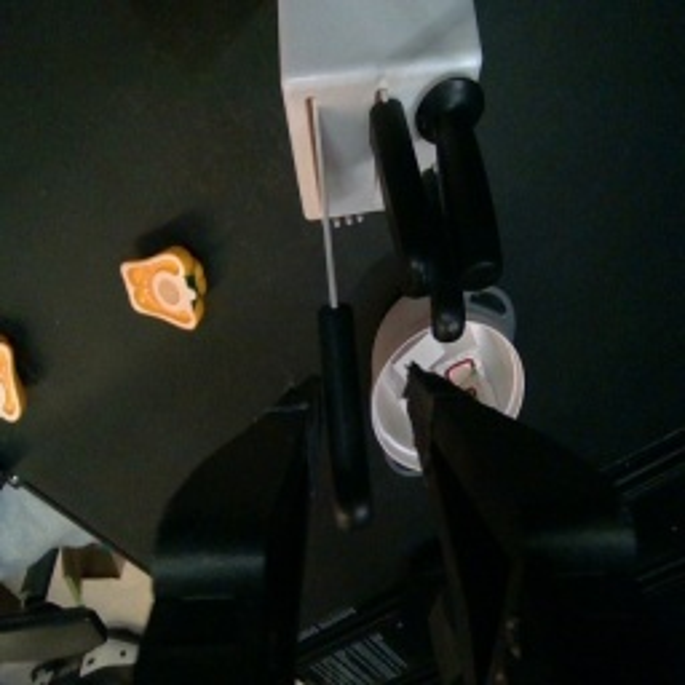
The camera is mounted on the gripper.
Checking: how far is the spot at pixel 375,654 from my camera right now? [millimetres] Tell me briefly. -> Somewhere near 604mm.
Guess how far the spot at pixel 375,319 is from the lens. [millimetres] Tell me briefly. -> Depth: 349mm.
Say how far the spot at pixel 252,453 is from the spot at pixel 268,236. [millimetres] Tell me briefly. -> Roughly 236mm.
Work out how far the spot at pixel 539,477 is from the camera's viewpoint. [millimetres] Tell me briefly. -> The depth is 79mm.
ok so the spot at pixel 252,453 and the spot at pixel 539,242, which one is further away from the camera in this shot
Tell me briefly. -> Farther: the spot at pixel 539,242
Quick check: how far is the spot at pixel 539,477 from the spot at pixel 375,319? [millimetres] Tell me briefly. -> Just about 273mm.
